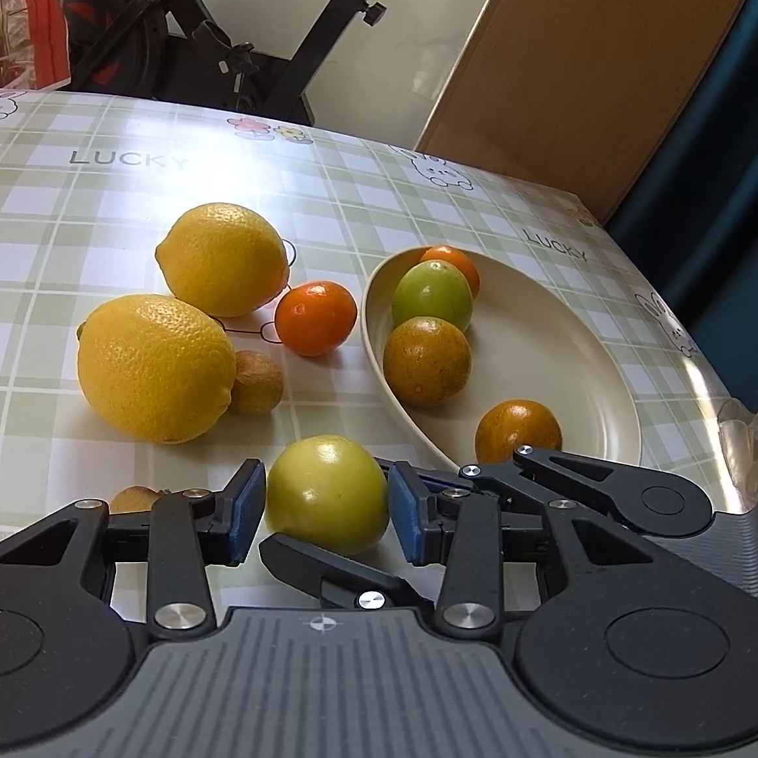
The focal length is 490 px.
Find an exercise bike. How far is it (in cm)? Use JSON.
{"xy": [124, 50], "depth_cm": 93.4}
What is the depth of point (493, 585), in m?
0.066
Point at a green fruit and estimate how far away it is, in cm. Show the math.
Location: (434, 287)
Edges: (393, 291), (472, 297)
Apparent span = sqrt((472 - 393)**2 + (297 - 291)**2) = 79 px
Actual span ~ 4.3 cm
Distance = focal length * actual span / apparent span = 490 * 4.3 / 79 = 26.7 cm
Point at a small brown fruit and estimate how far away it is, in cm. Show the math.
Location: (259, 379)
Edges: (254, 415), (261, 353)
Apparent span = sqrt((261 - 254)**2 + (415 - 353)**2) = 62 px
Actual span ~ 2.7 cm
Distance = focal length * actual span / apparent span = 490 * 2.7 / 62 = 21.3 cm
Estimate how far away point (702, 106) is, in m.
0.464
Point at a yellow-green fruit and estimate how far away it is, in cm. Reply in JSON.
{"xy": [157, 364], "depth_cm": 16.3}
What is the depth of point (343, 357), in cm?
26.1
